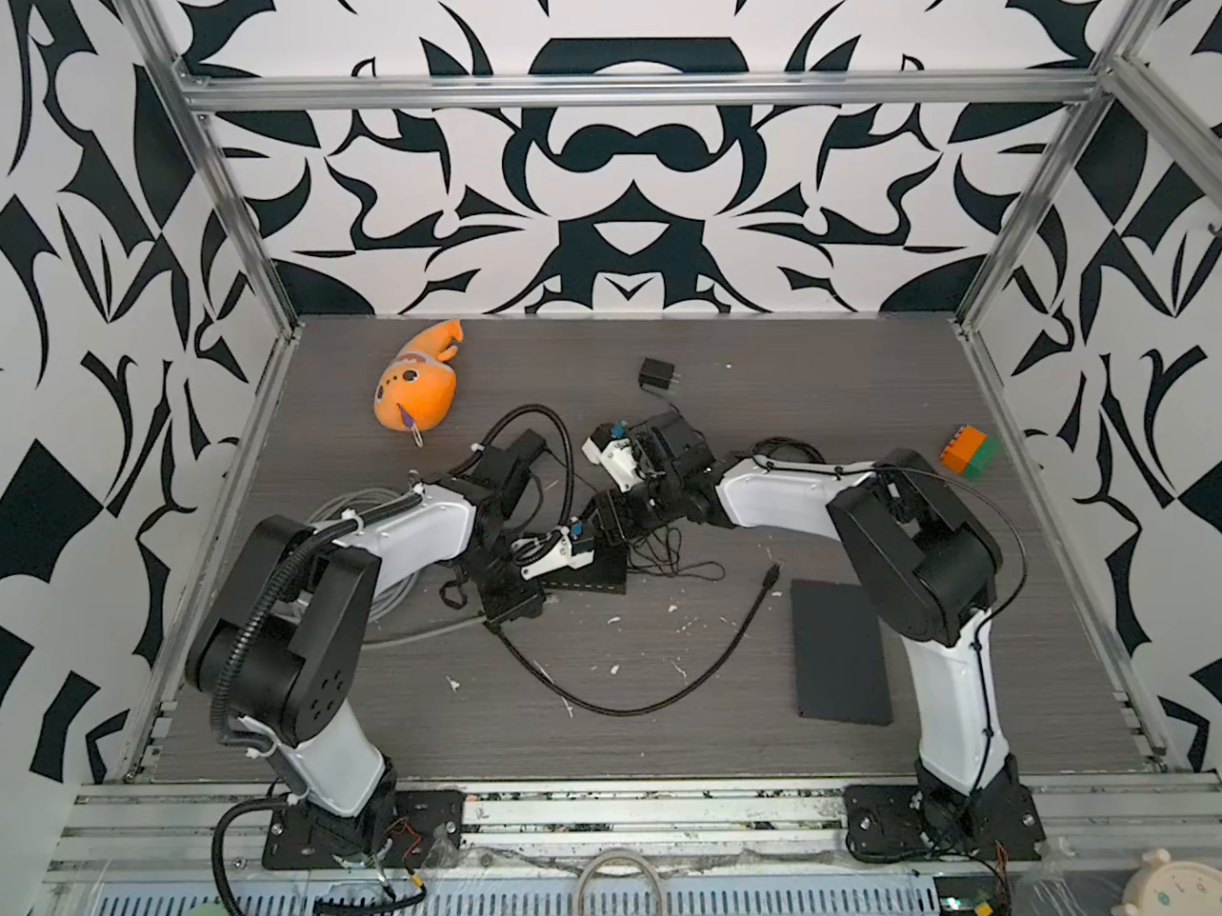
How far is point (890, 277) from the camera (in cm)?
123.7
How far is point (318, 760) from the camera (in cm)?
55.6
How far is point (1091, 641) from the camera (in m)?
0.896
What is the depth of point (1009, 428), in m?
1.157
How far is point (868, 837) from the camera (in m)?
0.745
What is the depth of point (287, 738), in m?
0.478
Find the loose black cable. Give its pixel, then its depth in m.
(648, 711), 0.834 m
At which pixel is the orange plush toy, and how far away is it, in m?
(417, 391), 1.033 m
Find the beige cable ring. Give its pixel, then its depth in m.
(611, 854), 0.734 m
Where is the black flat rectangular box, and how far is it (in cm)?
(840, 668), 85.8 cm
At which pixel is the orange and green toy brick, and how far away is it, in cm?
(971, 451), 104.2 cm
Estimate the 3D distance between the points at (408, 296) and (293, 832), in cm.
80.9
